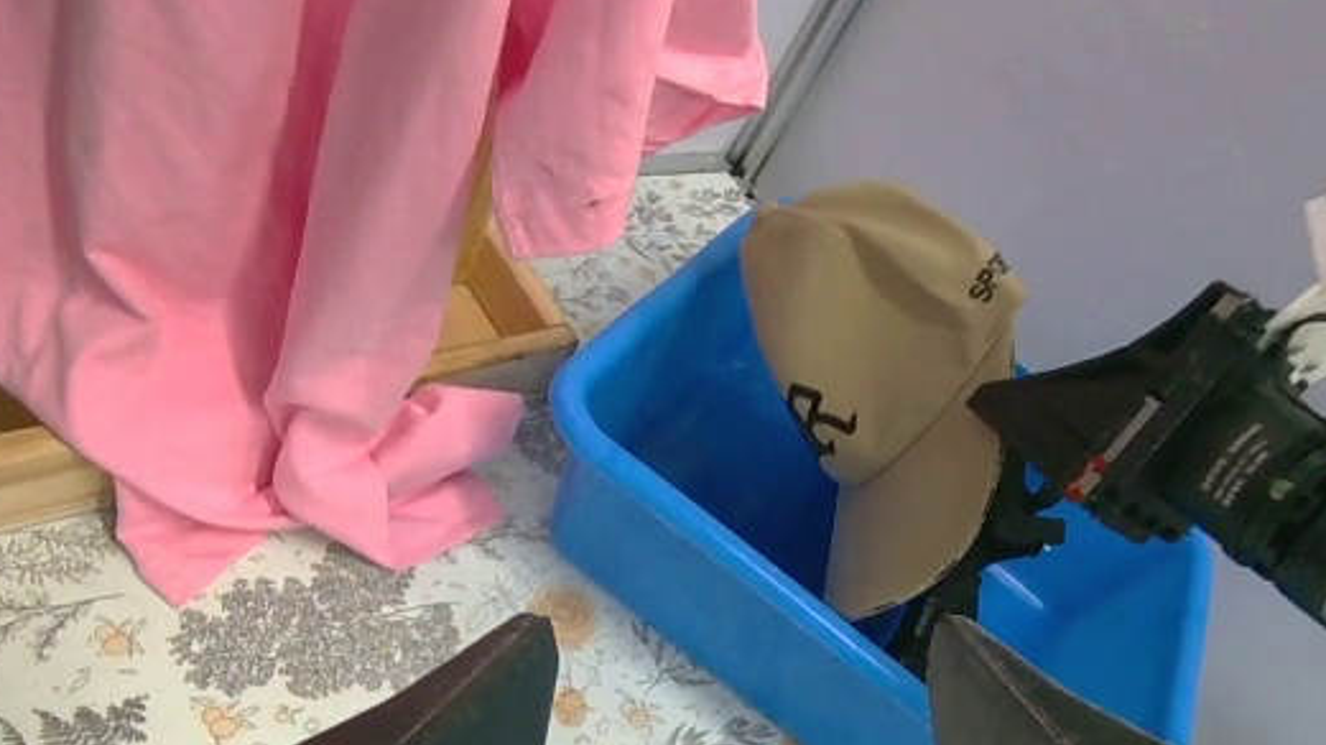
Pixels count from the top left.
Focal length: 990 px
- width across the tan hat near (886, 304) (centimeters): 11
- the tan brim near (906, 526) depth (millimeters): 477
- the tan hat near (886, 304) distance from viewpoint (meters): 0.48
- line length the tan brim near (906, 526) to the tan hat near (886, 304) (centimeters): 11
